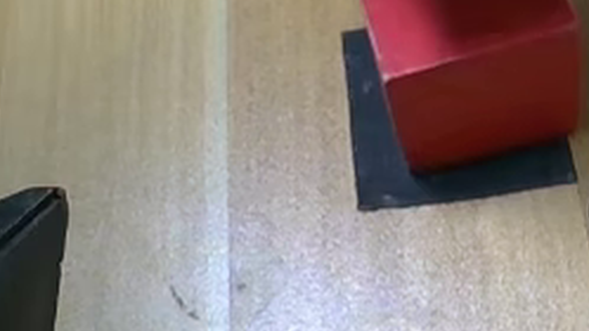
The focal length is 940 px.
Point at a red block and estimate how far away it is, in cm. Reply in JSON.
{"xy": [464, 48], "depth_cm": 18.7}
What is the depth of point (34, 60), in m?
0.27
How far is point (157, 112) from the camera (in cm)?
25.1
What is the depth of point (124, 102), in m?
0.26
